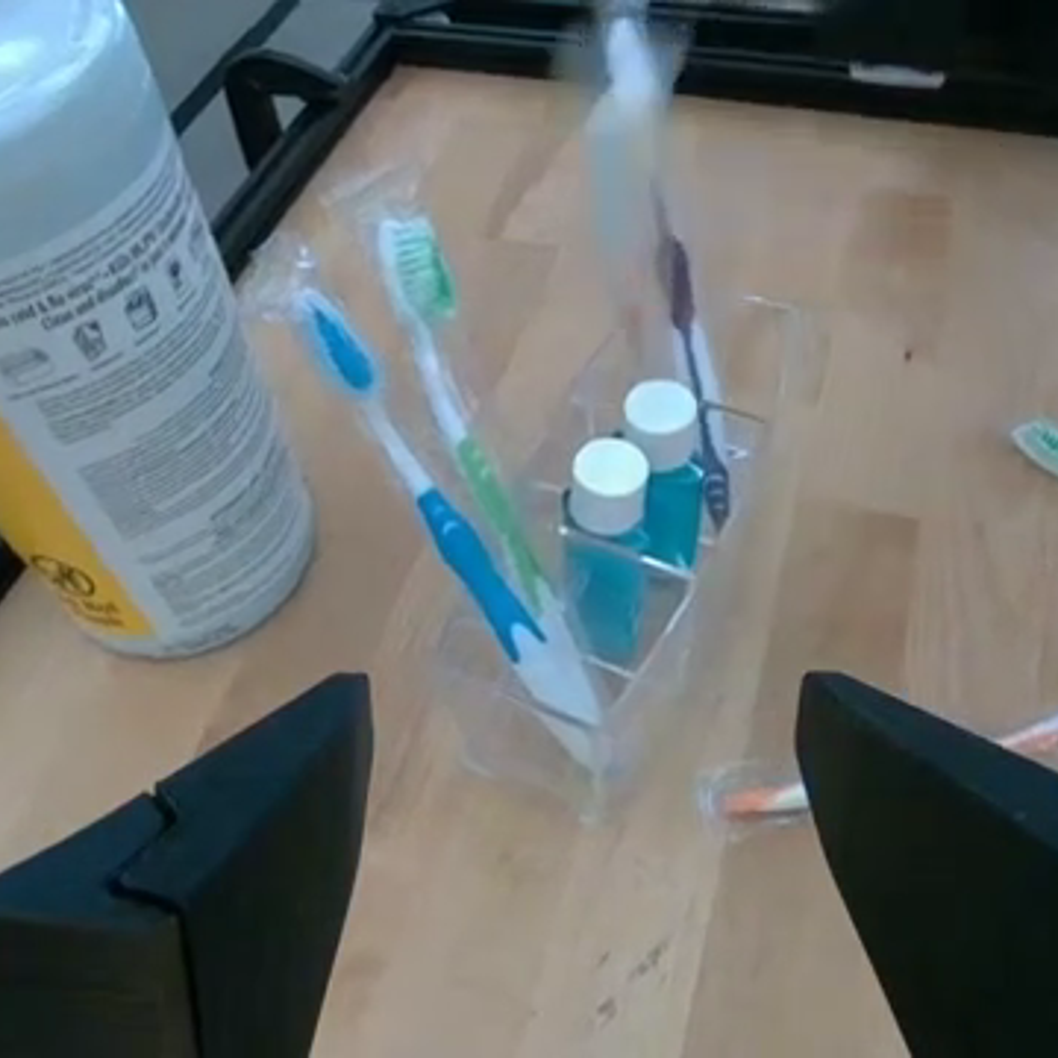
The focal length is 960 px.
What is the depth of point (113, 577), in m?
0.318
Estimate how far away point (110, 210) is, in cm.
23.2
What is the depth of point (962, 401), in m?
0.412
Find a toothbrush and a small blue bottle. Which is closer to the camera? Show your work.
Toothbrush: pixel (1056, 445), depth ≈ 38.6 cm
Small blue bottle: pixel (606, 577), depth ≈ 29.2 cm
Depths: 29.2 < 38.6
Answer: small blue bottle
